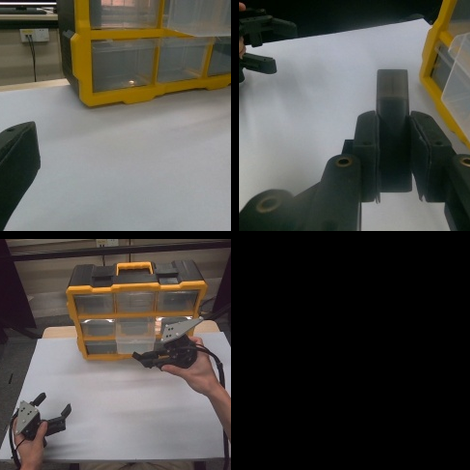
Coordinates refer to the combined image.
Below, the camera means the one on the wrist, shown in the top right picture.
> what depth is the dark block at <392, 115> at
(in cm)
approx. 9.9 cm
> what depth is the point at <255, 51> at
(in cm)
approx. 48.2 cm
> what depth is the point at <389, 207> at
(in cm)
approx. 27.2 cm
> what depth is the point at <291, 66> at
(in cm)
approx. 44.9 cm
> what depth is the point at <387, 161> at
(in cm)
approx. 9.9 cm
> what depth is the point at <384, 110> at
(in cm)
approx. 10.0 cm
